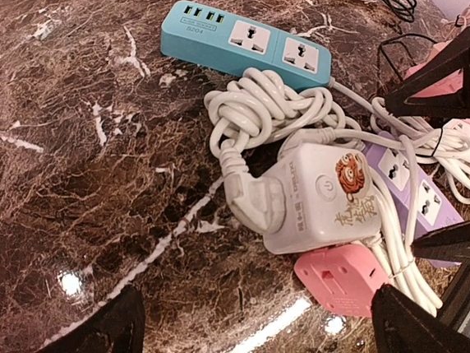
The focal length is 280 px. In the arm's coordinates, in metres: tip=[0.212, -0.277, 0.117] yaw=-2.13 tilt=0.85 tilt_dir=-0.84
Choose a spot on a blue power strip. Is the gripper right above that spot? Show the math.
Blue power strip: at (212, 38)
Going straight down, the gripper lands at: (217, 286)
Gap right in the image ~ -0.019 m
Gap up in the image ~ 0.194 m
Image right, in the arm's axes = (cos(yaw), sin(yaw)) = (cos(-2.13), sin(-2.13)) = (-0.531, -0.848)
Image up, in the arm's axes = (-sin(yaw), cos(yaw)) = (0.848, -0.531)
Move = gap right * image right + gap up * image up = -0.019 * (-0.531, -0.848) + 0.194 * (0.848, -0.531) = (0.175, -0.087) m
Target = tip + move = (0.212, -0.277) + (0.175, -0.087) = (0.387, -0.364) m
Length of the move = sqrt(0.175**2 + (-0.087)**2) = 0.195 m
Lined up (within 0.02 m)? 0.195 >= 0.02, so no
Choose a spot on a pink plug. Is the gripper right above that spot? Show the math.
Pink plug: at (343, 276)
Going straight down, the gripper lands at: (217, 286)
Gap right in the image ~ 0.070 m
Gap up in the image ~ 0.005 m
Image right, in the arm's axes = (cos(yaw), sin(yaw)) = (cos(-2.13), sin(-2.13)) = (-0.531, -0.848)
Image up, in the arm's axes = (-sin(yaw), cos(yaw)) = (0.848, -0.531)
Move = gap right * image right + gap up * image up = 0.070 * (-0.531, -0.848) + 0.005 * (0.848, -0.531) = (-0.033, -0.062) m
Target = tip + move = (0.212, -0.277) + (-0.033, -0.062) = (0.179, -0.339) m
Length of the move = sqrt((-0.033)**2 + (-0.062)**2) = 0.070 m
Lined up (within 0.02 m)? 0.070 >= 0.02, so no
